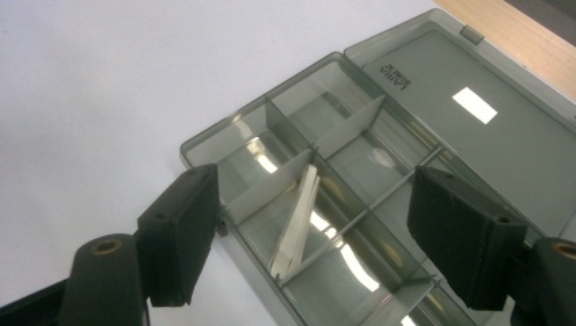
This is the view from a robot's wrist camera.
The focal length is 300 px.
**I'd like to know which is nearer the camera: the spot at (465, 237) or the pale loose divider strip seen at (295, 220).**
spot at (465, 237)

